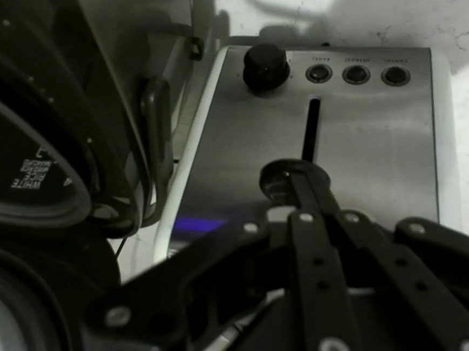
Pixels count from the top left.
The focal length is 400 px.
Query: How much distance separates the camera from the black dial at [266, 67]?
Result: 9.6 inches, roughly.
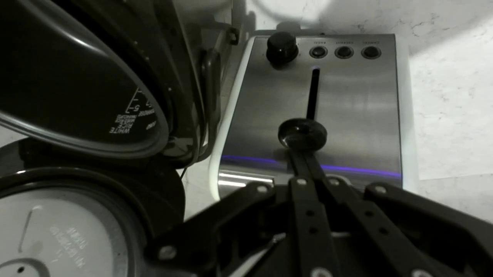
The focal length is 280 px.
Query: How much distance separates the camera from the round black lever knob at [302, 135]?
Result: 7.3 inches, roughly.
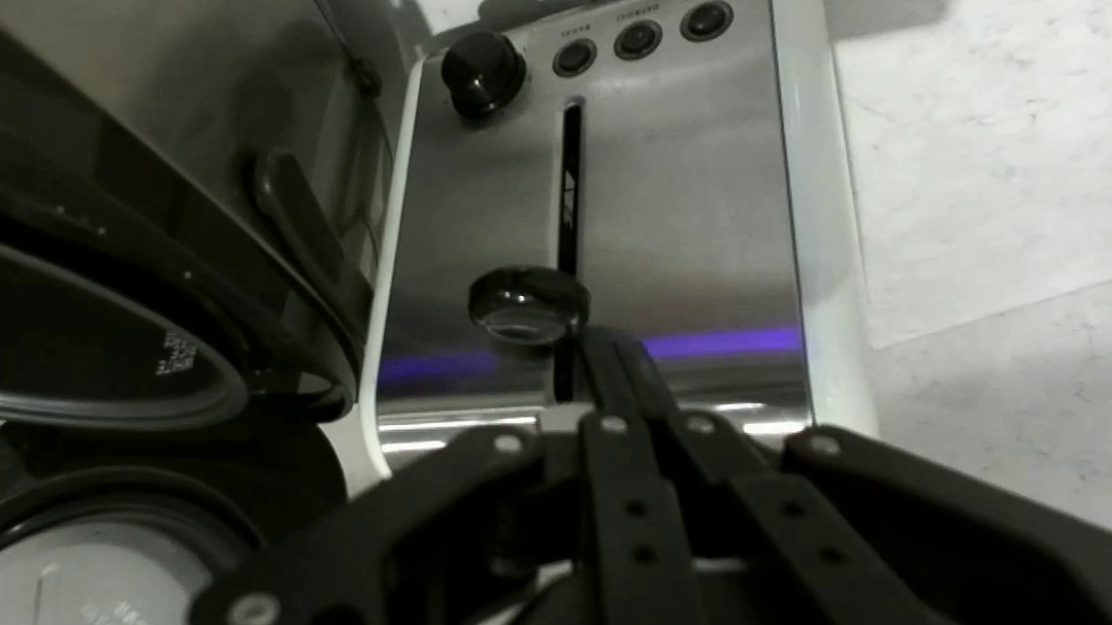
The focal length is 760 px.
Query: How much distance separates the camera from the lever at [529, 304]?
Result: 7.7 inches, roughly.
